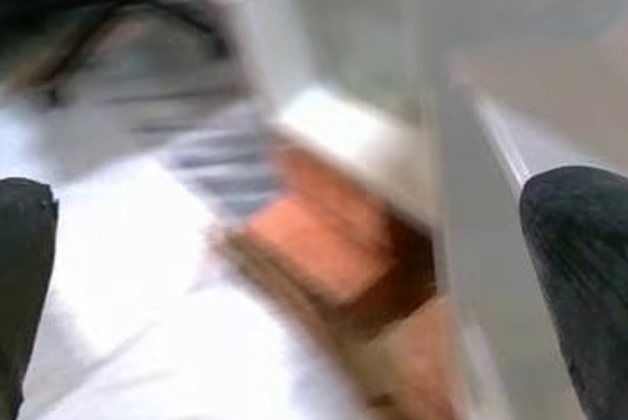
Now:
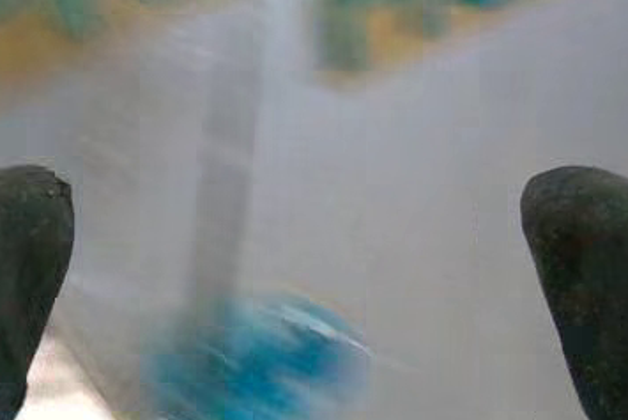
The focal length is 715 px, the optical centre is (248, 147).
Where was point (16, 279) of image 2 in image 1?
on the gripper
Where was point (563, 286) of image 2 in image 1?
on the gripper
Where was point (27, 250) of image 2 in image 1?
on the gripper
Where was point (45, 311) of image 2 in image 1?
on the gripper
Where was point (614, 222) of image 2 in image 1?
on the gripper
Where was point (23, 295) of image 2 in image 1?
on the gripper
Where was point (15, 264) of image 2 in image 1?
on the gripper
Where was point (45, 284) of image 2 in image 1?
on the gripper
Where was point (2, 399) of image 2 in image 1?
on the gripper
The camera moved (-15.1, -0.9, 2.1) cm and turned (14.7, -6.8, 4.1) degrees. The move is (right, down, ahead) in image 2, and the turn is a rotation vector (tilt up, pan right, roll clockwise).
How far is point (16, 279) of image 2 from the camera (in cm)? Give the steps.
In image 1: it moves with the camera, so can't triangulate
Estimated depth ~ 8.0 cm
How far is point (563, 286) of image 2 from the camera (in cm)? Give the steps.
In image 1: it moves with the camera, so can't triangulate
Estimated depth ~ 9.1 cm
